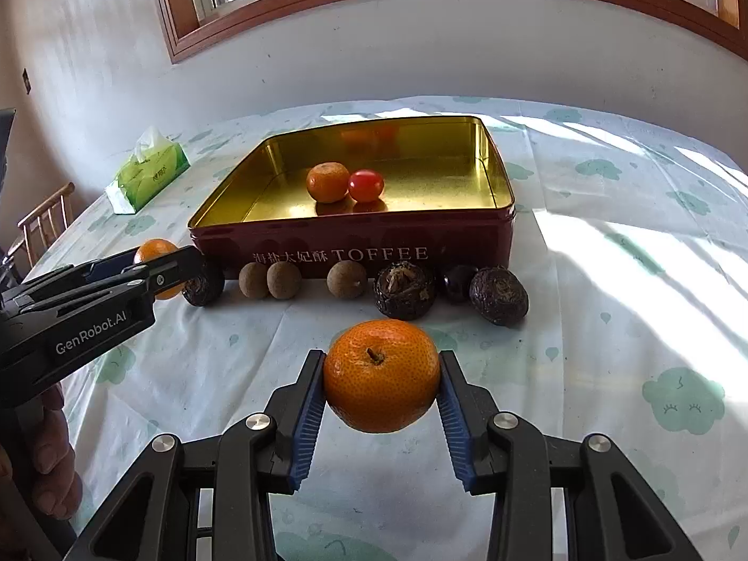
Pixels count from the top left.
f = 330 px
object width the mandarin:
4 cm
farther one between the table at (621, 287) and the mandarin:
the table
